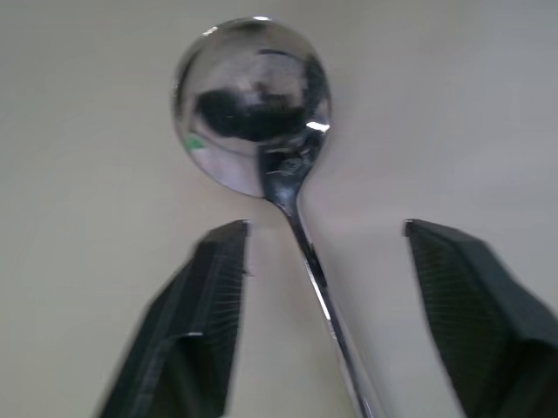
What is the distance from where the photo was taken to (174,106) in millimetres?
101

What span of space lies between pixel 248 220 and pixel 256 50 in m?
0.052

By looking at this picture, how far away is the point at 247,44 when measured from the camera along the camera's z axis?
3.97 inches

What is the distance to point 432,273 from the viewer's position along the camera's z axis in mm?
84

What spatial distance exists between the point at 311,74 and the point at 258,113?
0.069ft

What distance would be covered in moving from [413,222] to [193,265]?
0.202 feet

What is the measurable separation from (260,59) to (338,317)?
80 mm

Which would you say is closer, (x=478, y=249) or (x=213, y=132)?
(x=478, y=249)

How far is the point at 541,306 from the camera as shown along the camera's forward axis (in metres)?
0.061

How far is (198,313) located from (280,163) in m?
0.058

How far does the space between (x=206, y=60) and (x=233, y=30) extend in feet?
0.039

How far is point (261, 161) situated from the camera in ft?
0.351

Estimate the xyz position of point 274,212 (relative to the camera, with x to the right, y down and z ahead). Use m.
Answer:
(0.000, 0.001, 0.114)

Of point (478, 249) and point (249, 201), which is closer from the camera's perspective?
point (478, 249)

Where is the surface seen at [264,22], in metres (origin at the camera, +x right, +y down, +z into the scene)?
(-0.003, -0.055, 0.100)

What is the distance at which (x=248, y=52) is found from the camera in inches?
4.01

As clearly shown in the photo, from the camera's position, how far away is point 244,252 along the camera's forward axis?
97 millimetres

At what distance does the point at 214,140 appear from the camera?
104mm

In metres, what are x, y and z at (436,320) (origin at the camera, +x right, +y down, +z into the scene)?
(0.039, 0.027, 0.083)

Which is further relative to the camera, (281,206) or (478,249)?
(281,206)

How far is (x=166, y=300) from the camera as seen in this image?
0.065 metres
